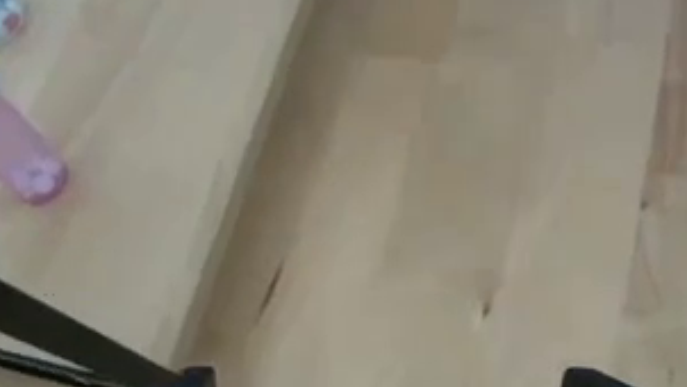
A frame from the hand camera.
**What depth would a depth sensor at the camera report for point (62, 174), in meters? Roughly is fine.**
Somewhere near 0.29 m.

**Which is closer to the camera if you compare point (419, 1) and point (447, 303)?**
It's point (447, 303).

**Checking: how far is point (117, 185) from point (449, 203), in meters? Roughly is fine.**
approx 0.14 m

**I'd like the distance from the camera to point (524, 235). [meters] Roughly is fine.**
It's roughly 0.30 m from the lens.

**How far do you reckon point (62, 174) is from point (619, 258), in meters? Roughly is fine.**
Looks like 0.22 m.

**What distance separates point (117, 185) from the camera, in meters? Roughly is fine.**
About 0.29 m from the camera.

